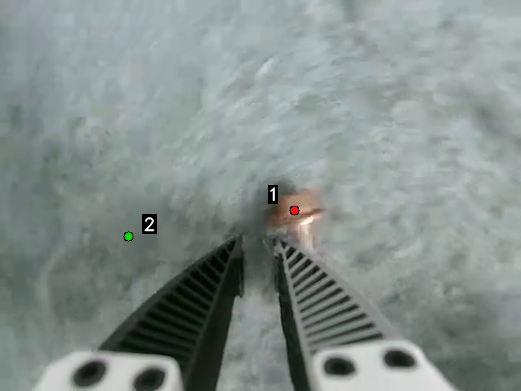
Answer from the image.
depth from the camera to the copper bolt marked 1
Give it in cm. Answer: 11.3 cm
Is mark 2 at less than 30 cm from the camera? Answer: yes
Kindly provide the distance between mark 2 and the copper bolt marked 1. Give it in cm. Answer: 6.1 cm
